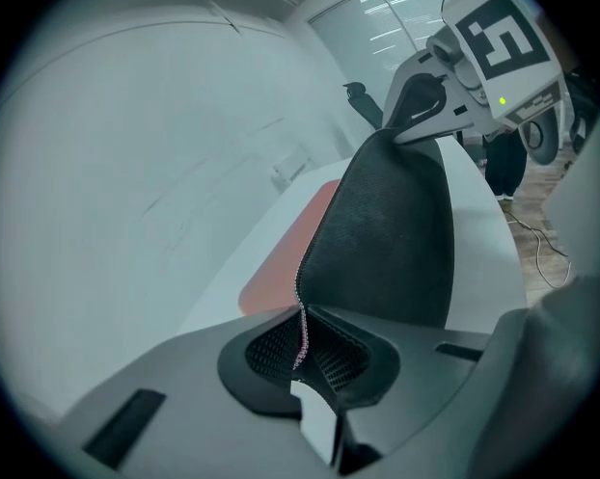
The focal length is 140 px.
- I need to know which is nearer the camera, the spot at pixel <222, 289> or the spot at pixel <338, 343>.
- The spot at pixel <338, 343>
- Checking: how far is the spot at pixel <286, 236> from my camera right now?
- Roughly 32.6cm
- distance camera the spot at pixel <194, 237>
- Roughly 47.7cm
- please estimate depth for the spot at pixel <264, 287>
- Roughly 24.9cm
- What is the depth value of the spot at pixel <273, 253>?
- Roughly 30.7cm
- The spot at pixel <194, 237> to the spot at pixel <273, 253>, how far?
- Roughly 38.3cm
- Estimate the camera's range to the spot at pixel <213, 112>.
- Roughly 48.7cm
